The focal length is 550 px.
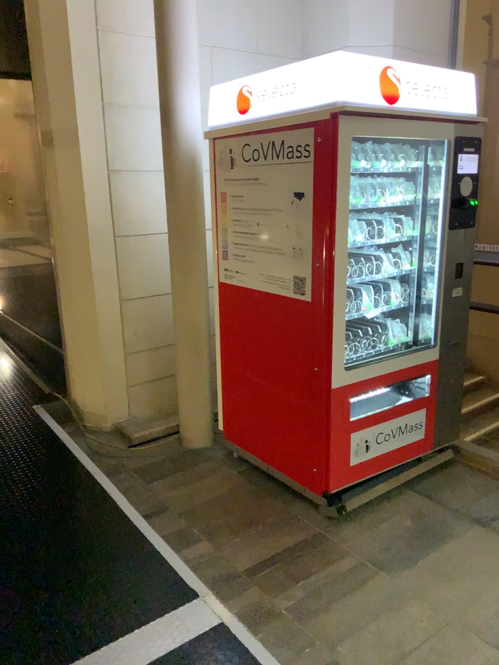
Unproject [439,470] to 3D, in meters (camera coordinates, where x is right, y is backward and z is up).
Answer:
(1.05, -3.05, -0.80)

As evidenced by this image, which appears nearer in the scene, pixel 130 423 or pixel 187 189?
pixel 187 189

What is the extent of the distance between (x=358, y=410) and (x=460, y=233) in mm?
1018

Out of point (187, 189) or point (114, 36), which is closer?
point (187, 189)

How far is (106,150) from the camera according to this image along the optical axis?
3303 mm

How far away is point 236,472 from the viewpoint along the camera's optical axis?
3113 mm

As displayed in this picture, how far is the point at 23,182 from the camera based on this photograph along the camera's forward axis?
414cm

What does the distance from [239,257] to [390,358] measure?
0.92 metres

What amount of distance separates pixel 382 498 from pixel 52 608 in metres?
1.59

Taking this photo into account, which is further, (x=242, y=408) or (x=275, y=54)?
(x=275, y=54)

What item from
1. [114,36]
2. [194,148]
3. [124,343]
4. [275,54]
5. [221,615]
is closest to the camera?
[221,615]

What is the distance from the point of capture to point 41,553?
2.30 meters

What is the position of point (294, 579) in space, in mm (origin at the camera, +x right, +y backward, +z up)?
(184, -2238, -1031)

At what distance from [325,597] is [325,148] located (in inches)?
70.1

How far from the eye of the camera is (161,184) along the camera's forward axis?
346cm

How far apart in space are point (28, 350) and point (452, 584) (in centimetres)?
334

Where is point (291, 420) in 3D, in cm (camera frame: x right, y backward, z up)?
(21, -276, -48)

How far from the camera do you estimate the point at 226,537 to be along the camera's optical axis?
251 centimetres

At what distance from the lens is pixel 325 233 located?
232 centimetres

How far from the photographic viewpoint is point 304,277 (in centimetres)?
252

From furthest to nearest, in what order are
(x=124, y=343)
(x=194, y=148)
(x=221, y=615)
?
(x=124, y=343)
(x=194, y=148)
(x=221, y=615)

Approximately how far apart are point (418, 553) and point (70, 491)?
165cm

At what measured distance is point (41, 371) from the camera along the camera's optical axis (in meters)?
4.07
